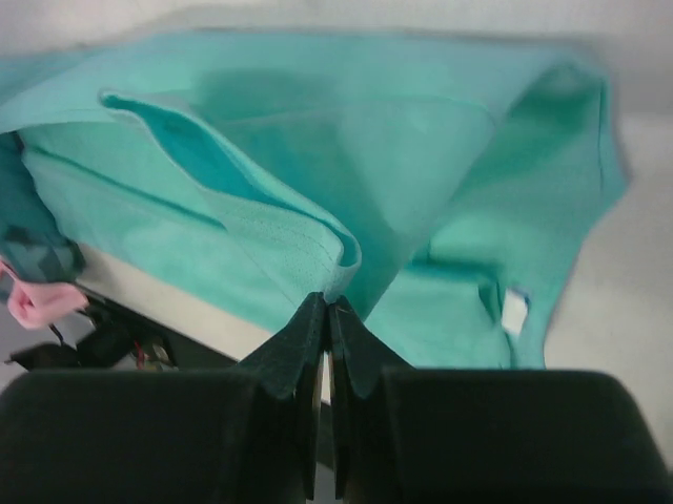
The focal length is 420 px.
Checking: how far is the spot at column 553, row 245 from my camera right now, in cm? Somewhere near 21.9 centimeters.
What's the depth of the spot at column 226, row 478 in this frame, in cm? Its depth is about 3.2 centimeters.
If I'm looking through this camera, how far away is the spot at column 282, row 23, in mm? Estimated at 234 millimeters.
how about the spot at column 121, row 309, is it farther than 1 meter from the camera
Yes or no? No.
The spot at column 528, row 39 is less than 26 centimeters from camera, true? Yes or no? Yes.
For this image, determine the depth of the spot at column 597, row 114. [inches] That's 7.0 inches.
